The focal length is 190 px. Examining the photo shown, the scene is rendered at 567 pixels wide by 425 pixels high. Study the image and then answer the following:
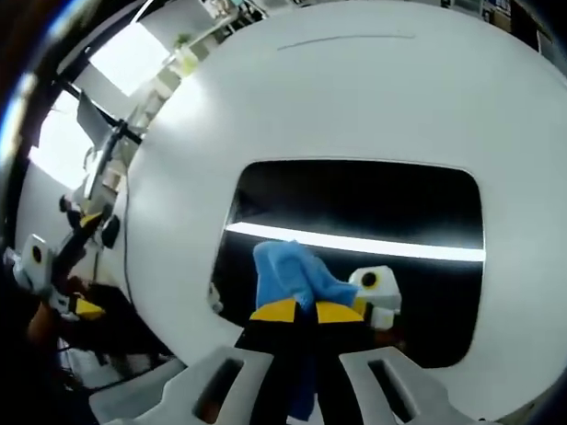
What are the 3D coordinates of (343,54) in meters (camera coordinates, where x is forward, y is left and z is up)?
(0.228, -0.092, 0.258)

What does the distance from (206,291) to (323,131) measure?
0.204 meters

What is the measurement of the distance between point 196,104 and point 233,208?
338 mm

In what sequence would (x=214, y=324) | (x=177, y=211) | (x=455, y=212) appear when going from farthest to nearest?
(x=177, y=211) → (x=214, y=324) → (x=455, y=212)

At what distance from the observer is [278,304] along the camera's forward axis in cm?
9.9

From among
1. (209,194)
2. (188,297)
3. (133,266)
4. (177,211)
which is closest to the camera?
(188,297)

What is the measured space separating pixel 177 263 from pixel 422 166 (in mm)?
280

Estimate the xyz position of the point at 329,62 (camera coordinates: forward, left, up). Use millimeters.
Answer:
(232, -67, 237)

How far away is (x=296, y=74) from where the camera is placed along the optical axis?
0.808ft

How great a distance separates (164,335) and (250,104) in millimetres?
354

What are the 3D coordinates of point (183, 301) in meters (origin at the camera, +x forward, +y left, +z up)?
(0.188, 0.118, -0.102)

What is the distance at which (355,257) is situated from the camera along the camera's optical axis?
129 millimetres

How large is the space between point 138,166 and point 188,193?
1.084 ft

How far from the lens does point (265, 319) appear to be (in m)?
0.081

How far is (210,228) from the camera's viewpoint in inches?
8.02

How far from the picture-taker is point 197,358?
156 mm

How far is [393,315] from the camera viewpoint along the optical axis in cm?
10.2

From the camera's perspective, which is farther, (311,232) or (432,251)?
(311,232)

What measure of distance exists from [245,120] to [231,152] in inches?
2.16

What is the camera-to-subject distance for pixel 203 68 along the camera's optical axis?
51.8 centimetres

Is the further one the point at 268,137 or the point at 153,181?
the point at 153,181

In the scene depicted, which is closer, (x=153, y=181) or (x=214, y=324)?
(x=214, y=324)

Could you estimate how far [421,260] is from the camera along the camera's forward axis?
4.20 inches
